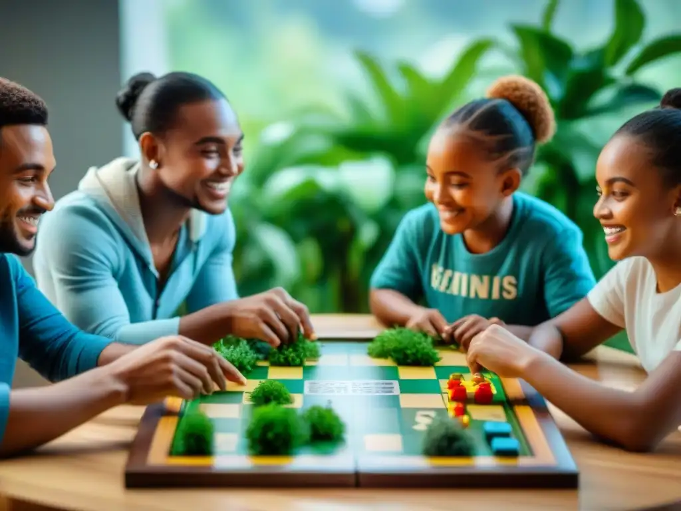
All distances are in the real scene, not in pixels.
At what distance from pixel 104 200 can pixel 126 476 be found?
884 mm

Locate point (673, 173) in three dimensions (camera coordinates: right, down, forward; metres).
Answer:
(0.57, -0.14, 1.57)

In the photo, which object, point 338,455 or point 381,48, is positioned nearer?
point 338,455

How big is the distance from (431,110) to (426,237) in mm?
1159

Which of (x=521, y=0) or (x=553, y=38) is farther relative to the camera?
(x=521, y=0)

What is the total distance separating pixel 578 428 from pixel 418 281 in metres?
0.77

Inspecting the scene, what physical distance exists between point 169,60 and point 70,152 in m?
0.87

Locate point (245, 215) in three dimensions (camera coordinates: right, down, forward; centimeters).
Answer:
(-33, -14, 319)

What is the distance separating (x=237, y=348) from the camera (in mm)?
1771

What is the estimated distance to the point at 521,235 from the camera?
6.78 feet

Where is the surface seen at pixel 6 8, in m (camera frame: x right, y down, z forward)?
(-1.03, -0.76, 2.85)

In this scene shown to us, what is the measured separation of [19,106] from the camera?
1.52 m

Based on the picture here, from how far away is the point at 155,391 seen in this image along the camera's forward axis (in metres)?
1.47

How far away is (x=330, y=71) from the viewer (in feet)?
12.3

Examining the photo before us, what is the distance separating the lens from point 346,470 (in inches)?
50.6

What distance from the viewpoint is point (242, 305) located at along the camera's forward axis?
6.03 ft

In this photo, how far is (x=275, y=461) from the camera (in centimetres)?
132

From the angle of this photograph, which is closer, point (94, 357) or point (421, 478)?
point (421, 478)

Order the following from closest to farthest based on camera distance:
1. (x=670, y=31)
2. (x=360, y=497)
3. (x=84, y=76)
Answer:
(x=360, y=497) < (x=84, y=76) < (x=670, y=31)

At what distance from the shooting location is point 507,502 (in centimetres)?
124

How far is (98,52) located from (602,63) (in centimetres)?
164

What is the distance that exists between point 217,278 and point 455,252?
1.90 feet

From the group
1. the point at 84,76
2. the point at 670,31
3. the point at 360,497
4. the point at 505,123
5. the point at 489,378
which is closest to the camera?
the point at 360,497
